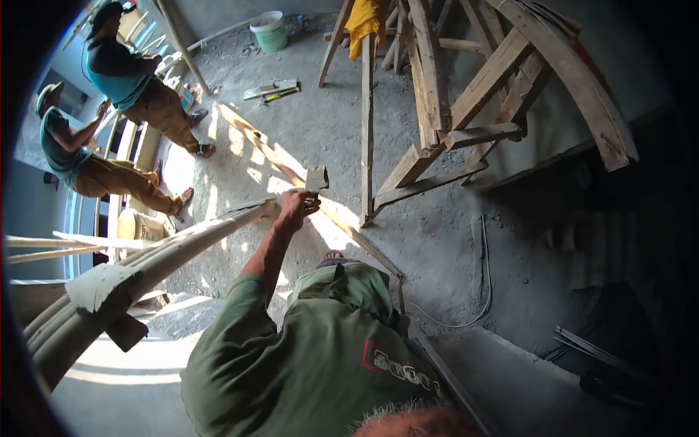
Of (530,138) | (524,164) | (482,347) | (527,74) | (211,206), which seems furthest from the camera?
(211,206)

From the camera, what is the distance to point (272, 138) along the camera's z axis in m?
1.452

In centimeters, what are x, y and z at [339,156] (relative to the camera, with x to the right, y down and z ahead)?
(-7.2, -47.0, 143.2)

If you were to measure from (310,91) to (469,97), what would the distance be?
1.384 meters

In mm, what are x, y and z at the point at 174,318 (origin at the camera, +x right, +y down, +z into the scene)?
(-1059, 551, 964)

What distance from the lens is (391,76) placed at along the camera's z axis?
1.489 m

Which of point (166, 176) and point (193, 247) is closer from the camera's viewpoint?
point (193, 247)

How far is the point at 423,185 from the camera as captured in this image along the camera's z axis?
0.889m

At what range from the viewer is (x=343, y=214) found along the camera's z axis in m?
1.387

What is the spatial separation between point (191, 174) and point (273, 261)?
4.996ft

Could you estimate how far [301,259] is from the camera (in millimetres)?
1375

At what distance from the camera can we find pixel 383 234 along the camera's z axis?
1.408 m

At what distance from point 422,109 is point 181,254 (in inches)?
33.61

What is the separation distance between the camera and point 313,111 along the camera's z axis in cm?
146.9

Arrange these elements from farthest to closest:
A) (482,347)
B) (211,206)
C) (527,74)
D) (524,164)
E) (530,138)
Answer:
(211,206), (482,347), (524,164), (530,138), (527,74)

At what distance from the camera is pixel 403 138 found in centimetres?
146.0

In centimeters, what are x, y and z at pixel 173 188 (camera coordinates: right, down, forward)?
(-140.8, -31.6, 136.8)

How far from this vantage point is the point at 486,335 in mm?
1134

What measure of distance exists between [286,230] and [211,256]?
1184mm

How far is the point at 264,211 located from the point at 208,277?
723mm

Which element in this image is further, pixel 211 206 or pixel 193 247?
pixel 211 206

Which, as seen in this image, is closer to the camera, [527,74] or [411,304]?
[527,74]

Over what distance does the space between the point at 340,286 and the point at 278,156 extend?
1166 millimetres
